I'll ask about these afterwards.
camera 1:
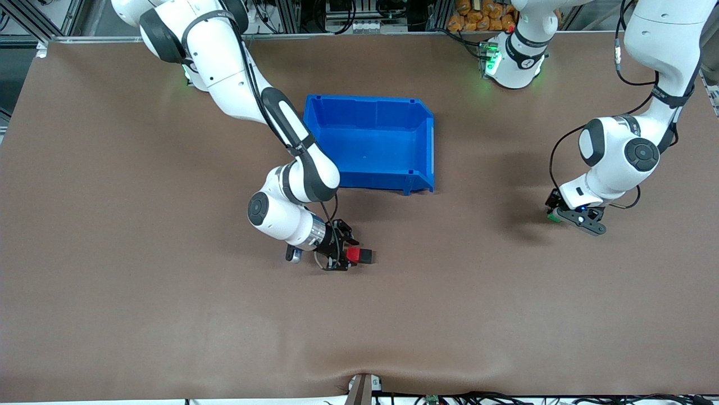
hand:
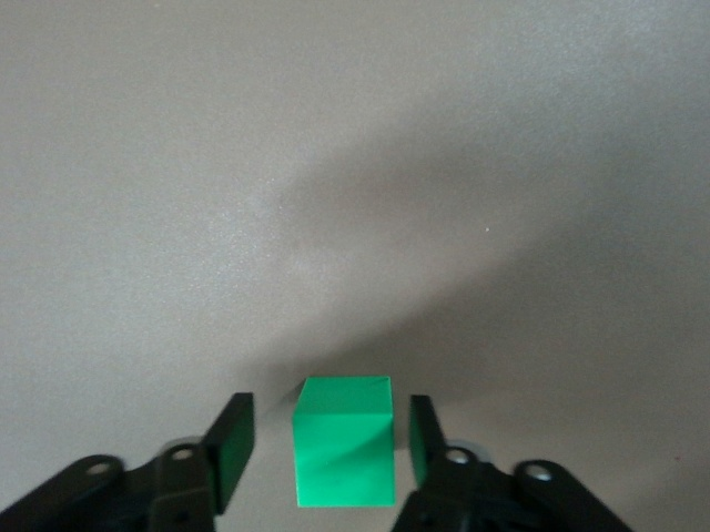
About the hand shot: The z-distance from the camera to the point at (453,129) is 16.9 cm.
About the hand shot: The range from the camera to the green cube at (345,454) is 15.0 cm.
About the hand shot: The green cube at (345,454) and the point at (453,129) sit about 12.9 cm from each other.
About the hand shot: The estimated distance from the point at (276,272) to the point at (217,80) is 8.0 cm.
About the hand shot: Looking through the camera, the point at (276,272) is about 18.0 cm away.
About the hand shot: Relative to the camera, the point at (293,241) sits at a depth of 17.8 cm.
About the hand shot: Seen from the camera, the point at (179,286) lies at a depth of 18.3 cm.
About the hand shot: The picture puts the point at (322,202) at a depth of 17.5 cm.
